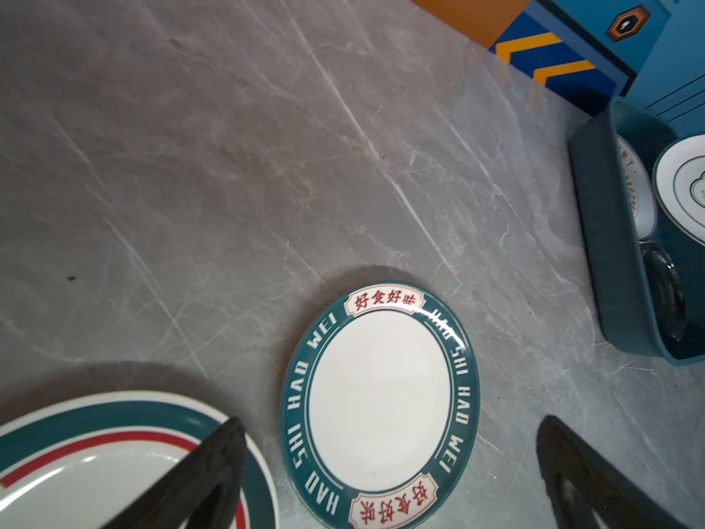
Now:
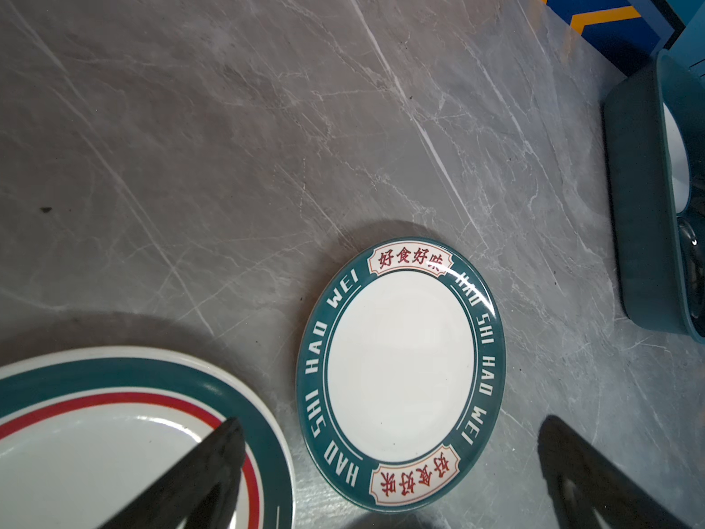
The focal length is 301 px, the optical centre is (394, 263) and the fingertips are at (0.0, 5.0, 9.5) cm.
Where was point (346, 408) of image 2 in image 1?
[326, 440]
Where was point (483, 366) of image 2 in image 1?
[458, 396]
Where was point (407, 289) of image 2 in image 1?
[383, 327]
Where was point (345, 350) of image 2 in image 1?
[325, 386]
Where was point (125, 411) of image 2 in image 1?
[130, 448]
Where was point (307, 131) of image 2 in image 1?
[290, 194]
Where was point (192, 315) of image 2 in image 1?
[189, 360]
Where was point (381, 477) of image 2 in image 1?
[361, 506]
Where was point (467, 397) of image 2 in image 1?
[445, 427]
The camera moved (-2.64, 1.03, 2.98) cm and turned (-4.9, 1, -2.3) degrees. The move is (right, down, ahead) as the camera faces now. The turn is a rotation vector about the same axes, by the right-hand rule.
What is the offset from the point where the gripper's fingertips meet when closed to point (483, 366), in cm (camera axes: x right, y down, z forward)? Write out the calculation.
Same point in image 1: (458, 396)
Lens distortion: small
With the camera's turn undone = (458, 396) rotated by (4.9, -1, 2.3) degrees = (446, 368)
Parallax in x = 446 - 483 = -37 px
Pixels from centre = 446 - 394 = 52 px
Depth = (focal length * move right - pixels from centre * move ahead) / parallax = (301 * (-2.64) - 52 * 2.98) / (-37) = (-794.64 - 154.96) / (-37) = -949.6 / (-37) = 25.7 cm
Right of the camera ~ 7.6 cm
Down from the camera ~ 8.3 cm
Offset = (right, down, depth) - fingertips = (7.6, 8.3, 25.7) - (0.0, 5.0, 9.5) = (7.6, 3.3, 16.2) cm
Would the fingertips close on that exact spot? no
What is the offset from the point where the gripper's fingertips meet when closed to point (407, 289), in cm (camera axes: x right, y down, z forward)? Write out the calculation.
Same point in image 1: (383, 327)
Lens distortion: small
With the camera's turn undone = (383, 327) rotated by (4.9, -1, 2.3) degrees = (376, 300)
Parallax in x = 376 - 407 = -31 px
Pixels from centre = 376 - 394 = -18 px
Depth = (focal length * move right - pixels from centre * move ahead) / parallax = (301 * (-2.64) - (-18) * 2.98) / (-31) = (-794.64 - (-53.64)) / (-31) = -741 / (-31) = 23.9 cm
Right of the camera = (x - centre x) * depth / focal length = (407 - 394) * 23.9 / 301 = 1.0 cm
Down from the camera = (y - centre y) * depth / focal length = (289 - 263) * 23.9 / 301 = 2.1 cm
Offset = (right, down, depth) - fingertips = (1.0, 2.1, 23.9) - (0.0, 5.0, 9.5) = (1.0, -2.9, 14.4) cm
Would the fingertips close on that exact spot? no
